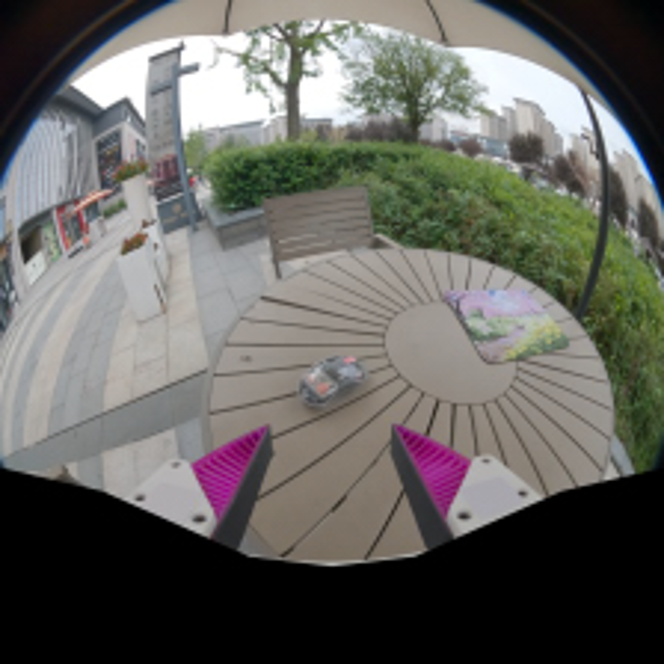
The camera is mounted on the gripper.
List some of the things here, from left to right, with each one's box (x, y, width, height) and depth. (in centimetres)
1. white planter: [116, 240, 50, 83], 179.0 cm
2. white planter: [122, 175, 29, 50], 333.3 cm
3. white planter: [142, 222, 27, 66], 237.6 cm
4. green tree: [184, 124, 26, 51], 367.4 cm
5. brown slatted chair: [261, 187, 130, 92], 110.9 cm
6. clear plastic container: [299, 356, 69, 53], 34.9 cm
7. colorful floral placemat: [445, 290, 124, 75], 44.4 cm

